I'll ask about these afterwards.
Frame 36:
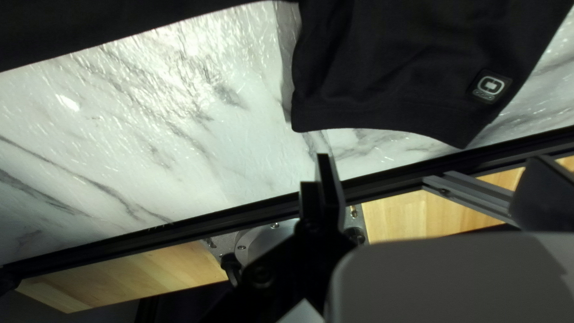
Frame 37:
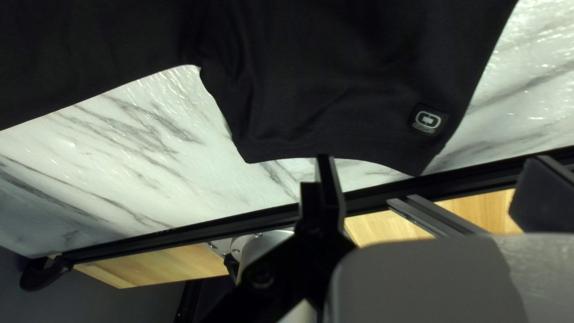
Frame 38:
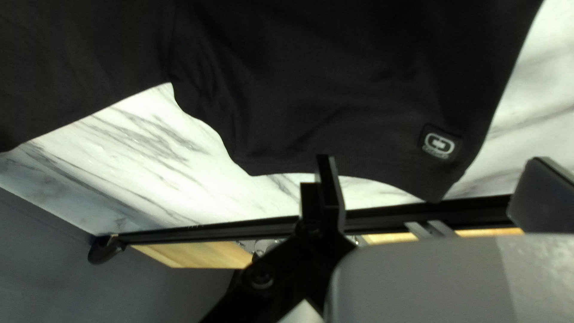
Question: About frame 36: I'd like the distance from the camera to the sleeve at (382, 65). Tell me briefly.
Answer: 0.217m, roughly.

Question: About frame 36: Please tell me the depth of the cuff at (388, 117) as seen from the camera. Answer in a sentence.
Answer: It's roughly 0.250m from the lens.

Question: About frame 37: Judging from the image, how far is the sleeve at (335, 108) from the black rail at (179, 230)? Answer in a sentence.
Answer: My estimate is 0.264m.

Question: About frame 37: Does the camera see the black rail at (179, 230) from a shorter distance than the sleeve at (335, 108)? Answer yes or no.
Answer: no

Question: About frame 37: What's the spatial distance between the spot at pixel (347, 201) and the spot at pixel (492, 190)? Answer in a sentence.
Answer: The distance is about 0.124m.

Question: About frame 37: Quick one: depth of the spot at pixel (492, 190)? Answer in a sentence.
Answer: Its depth is about 0.274m.

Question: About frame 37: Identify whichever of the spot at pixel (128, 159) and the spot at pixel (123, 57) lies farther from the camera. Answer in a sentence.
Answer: The spot at pixel (128, 159) is further away.

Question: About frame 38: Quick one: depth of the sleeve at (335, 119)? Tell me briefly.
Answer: 0.199m or so.

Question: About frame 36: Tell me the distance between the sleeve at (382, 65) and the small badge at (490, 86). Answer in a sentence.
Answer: It's about 0.084m.

